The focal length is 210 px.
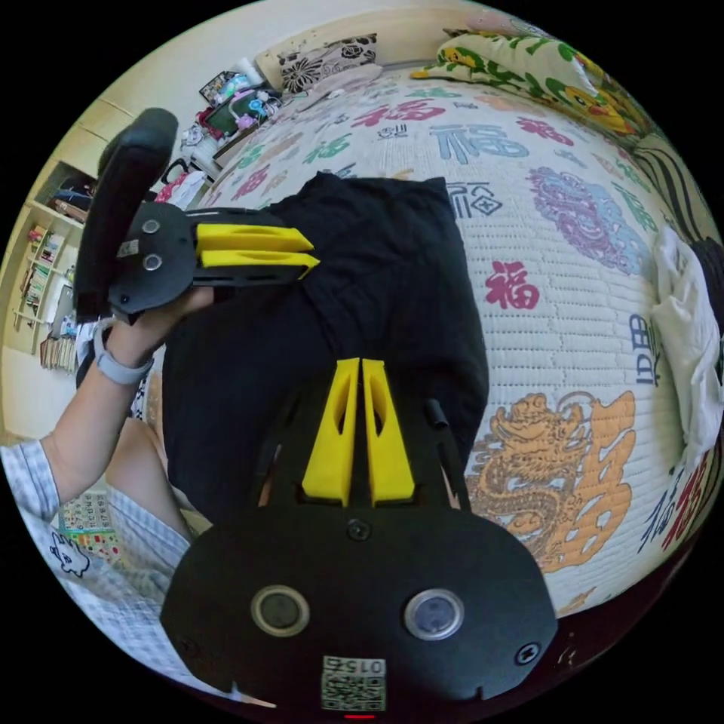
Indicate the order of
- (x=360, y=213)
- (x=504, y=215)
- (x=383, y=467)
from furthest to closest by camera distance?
(x=360, y=213), (x=504, y=215), (x=383, y=467)

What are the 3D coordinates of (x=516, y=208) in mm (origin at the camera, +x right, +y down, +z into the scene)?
(157, -156, 137)

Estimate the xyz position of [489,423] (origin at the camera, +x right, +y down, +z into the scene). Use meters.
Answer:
(0.091, 0.039, 0.128)

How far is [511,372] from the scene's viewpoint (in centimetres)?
12.7

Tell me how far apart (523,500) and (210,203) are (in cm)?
98.0

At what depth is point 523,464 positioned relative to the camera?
112 mm

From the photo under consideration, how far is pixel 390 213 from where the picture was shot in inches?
6.93

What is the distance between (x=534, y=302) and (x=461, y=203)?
0.405 ft

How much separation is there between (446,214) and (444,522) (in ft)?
0.73

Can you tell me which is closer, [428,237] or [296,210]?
[428,237]

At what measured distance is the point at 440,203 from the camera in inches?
6.24

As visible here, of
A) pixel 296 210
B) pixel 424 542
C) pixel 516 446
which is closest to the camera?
pixel 424 542

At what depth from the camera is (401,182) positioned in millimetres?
183

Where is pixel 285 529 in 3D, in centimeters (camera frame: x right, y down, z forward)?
(-1.9, 4.3, 4.4)

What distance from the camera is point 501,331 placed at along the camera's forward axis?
0.13 m

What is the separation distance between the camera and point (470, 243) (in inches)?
5.99

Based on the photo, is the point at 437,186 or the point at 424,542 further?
the point at 437,186

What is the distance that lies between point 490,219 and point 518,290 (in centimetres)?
8.1

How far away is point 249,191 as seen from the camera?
1.157ft

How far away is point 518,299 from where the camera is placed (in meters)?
0.13

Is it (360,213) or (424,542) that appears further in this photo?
(360,213)

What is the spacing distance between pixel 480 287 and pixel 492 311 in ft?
0.07

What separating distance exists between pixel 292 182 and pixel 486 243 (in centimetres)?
34.3
